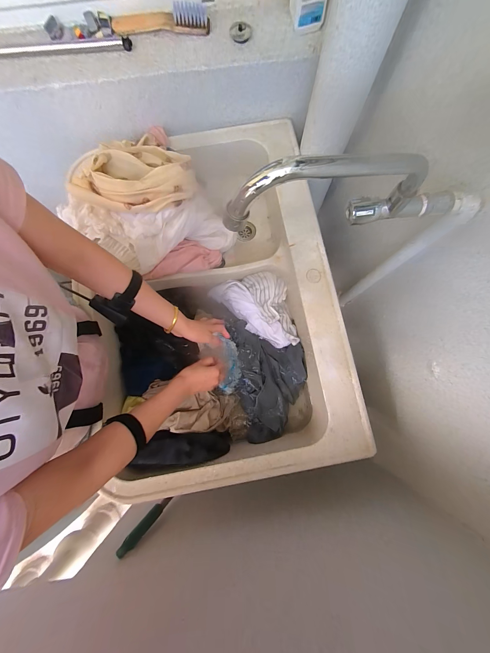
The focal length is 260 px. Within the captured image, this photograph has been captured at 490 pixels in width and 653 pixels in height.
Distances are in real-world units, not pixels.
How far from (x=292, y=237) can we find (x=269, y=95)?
0.345 meters

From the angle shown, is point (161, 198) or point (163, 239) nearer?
point (161, 198)

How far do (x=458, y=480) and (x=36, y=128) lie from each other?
1159mm

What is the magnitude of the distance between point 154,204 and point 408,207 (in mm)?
469

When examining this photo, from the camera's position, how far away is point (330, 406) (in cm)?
56.3

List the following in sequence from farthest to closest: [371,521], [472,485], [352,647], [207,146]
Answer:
1. [207,146]
2. [371,521]
3. [472,485]
4. [352,647]

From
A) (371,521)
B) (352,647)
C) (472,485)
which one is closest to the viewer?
(352,647)

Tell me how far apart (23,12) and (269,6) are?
0.503 m

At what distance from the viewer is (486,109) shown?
319 millimetres

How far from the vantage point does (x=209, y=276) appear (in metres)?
0.684

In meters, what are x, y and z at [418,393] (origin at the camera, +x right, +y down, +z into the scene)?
(0.348, 0.135, 0.522)

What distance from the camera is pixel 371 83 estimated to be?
1.523 feet

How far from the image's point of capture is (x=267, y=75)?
1.905 feet

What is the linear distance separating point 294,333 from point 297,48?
2.037ft

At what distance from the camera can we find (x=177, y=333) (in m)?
0.546

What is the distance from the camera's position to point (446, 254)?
1.355ft

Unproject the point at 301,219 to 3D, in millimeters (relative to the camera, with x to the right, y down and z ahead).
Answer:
(134, -259, 625)

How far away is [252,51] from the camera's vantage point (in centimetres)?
55.6

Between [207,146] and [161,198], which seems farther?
[207,146]

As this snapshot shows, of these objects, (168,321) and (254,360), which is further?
(254,360)

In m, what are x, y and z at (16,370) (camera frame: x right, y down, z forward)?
(-0.223, 0.043, 0.252)

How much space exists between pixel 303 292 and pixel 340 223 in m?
0.342

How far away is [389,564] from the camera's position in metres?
0.402
